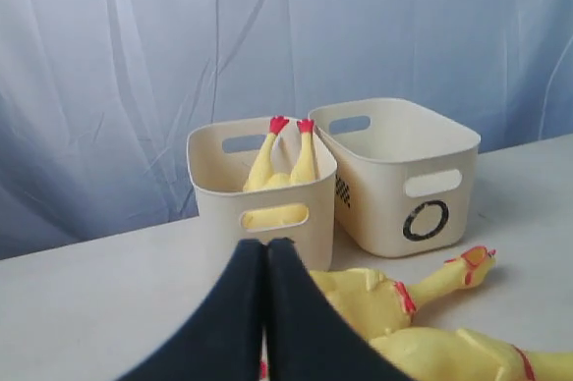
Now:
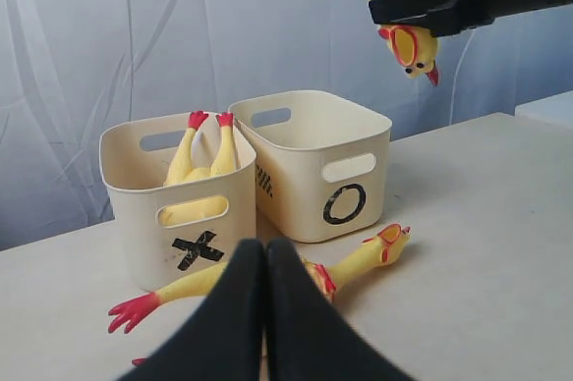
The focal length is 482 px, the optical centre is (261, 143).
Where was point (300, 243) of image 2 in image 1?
[378, 257]
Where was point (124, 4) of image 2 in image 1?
[213, 10]
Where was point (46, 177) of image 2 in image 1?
[133, 171]
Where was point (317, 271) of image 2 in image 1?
[397, 289]
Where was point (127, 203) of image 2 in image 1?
[212, 205]
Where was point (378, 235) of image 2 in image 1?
[462, 256]
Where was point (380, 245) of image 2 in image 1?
[464, 267]
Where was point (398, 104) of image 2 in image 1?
[484, 115]
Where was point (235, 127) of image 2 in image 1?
[315, 134]
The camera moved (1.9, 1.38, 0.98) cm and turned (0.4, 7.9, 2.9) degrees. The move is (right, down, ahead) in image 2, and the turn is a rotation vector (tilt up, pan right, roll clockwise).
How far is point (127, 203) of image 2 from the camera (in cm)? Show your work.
In image 1: (212, 205)
Lens distortion: small
Without the rotation = (212, 205) rotated by (-0.4, -7.9, -2.9) degrees = (147, 214)
Shift in x = 147 - 127 = 20 px
Pixels from centre = 147 - 261 = -114 px
Depth = (focal length × move right - pixels from centre × move ahead) / shift = (482 × 1.9 - (-114) × 0.98) / 20 = (915.8 - (-111.72)) / 20 = 1027.52 / 20 = 51.4 cm
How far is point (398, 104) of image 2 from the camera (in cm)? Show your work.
In image 1: (484, 115)
Lens distortion: small
Without the rotation = (484, 115) rotated by (-0.4, -7.9, -2.9) degrees = (406, 111)
Shift in x = 406 - 398 = 8 px, too small to triangulate
Depth ≈ 110.4 cm
